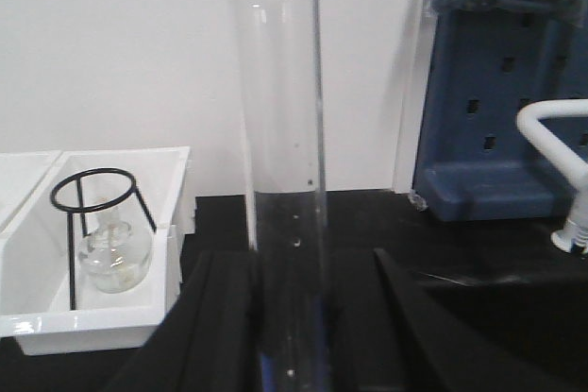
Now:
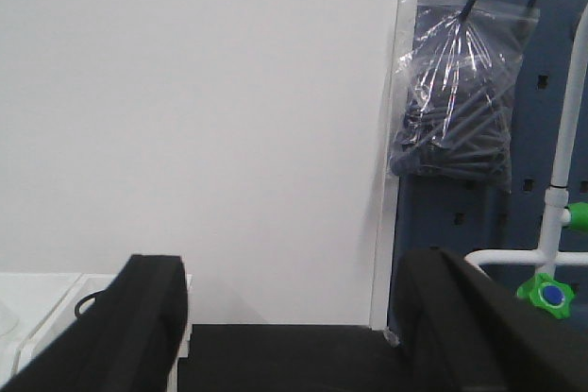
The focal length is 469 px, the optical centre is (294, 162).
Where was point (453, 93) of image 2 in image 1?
out of view
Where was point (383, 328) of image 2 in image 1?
[408, 191]
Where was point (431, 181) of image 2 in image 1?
[479, 19]
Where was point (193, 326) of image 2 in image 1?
[198, 199]
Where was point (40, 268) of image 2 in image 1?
[15, 144]
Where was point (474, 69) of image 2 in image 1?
out of view
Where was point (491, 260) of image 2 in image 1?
[554, 112]
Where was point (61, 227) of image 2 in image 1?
[29, 96]
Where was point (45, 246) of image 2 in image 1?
[15, 118]
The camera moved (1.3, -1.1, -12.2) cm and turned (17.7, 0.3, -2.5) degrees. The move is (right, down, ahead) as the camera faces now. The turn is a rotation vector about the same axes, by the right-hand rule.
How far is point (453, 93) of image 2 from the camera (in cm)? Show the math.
In image 1: out of view, so can't triangulate
Estimated depth ≈ 64.7 cm
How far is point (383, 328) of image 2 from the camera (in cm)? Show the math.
In image 1: (408, 191)
Lens distortion: small
Without the rotation = (408, 191) rotated by (-17.7, -0.3, 2.5) degrees = (409, 350)
Disparity in x = 409 − 383 = 26 px
Pixels from centre = 409 − 294 = 115 px
Depth = (focal length × move right − pixels from centre × move ahead) ÷ disparity = (469 × 1.3 − 115 × (-12.2)) ÷ 26 = (609.7 − (-1403)) ÷ 26 = 2012.7 ÷ 26 = 77.4 cm
